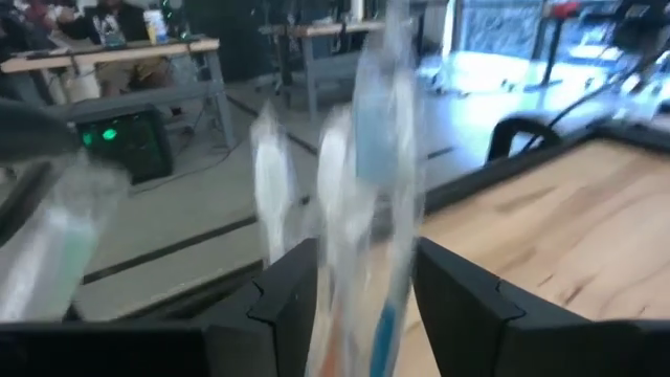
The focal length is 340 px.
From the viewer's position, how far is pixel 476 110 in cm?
336.0

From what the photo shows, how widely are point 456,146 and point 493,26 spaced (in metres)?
2.90

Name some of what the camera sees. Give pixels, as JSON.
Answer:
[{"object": "toothbrushing station", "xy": [365, 209]}]

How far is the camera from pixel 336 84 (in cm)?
355.9

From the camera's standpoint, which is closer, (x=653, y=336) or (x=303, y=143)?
(x=653, y=336)

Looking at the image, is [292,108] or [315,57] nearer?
[315,57]

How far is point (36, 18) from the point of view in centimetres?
236.2

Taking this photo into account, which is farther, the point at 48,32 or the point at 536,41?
the point at 536,41

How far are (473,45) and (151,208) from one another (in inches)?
182.93

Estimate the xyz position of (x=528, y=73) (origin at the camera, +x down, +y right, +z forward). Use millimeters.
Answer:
(-1450, 2351, 4132)

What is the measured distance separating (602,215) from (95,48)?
9.998 feet

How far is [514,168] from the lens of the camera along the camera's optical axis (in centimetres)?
44.0

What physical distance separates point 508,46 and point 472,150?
2.77m

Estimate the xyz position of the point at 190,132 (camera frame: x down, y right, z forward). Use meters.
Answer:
(-0.567, -1.409, 3.233)

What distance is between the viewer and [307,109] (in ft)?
11.81

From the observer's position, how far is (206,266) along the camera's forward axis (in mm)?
1628

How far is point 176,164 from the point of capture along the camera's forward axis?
269.4 centimetres

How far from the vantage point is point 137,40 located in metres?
2.49
